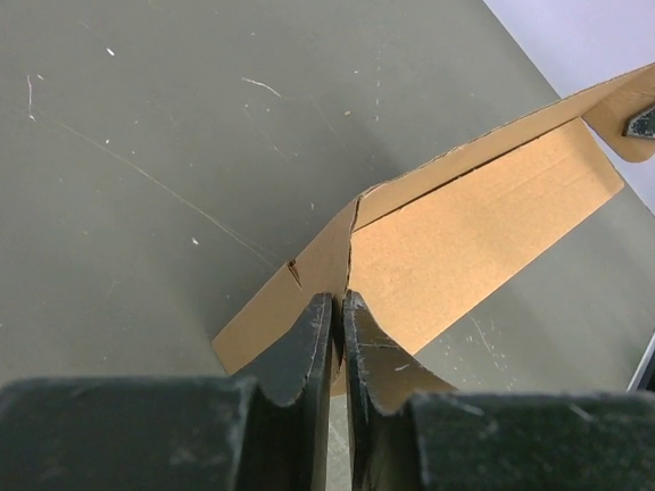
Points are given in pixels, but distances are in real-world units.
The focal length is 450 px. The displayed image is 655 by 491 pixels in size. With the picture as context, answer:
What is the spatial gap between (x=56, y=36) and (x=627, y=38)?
2.309 ft

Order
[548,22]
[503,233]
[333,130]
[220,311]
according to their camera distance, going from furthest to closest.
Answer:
1. [548,22]
2. [333,130]
3. [220,311]
4. [503,233]

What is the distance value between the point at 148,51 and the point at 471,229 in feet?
1.095

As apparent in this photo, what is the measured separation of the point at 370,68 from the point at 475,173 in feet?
0.996

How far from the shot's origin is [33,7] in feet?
1.225

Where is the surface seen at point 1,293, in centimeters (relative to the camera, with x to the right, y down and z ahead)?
(-21.5, 3.2, 29.4)

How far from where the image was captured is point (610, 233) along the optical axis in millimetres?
597

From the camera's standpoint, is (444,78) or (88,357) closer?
(88,357)

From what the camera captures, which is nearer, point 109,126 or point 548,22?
point 109,126

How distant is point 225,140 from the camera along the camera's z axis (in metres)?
0.403

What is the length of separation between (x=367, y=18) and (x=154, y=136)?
1.049 ft

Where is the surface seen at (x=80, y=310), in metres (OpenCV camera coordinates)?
(-0.172, 0.046, 0.309)

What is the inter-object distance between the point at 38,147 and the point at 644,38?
0.741 metres

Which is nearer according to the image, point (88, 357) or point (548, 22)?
point (88, 357)

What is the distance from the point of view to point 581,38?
653mm

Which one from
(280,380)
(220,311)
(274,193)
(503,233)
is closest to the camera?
(280,380)

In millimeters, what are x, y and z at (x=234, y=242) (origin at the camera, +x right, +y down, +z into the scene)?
(-77, -2, 373)

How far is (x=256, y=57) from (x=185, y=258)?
0.751ft

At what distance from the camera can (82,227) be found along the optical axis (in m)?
0.328

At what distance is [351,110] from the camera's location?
1.572 feet

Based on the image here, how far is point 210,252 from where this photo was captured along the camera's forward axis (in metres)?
0.362

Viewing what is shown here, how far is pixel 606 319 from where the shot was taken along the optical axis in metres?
0.532

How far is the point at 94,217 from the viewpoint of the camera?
1.098 feet
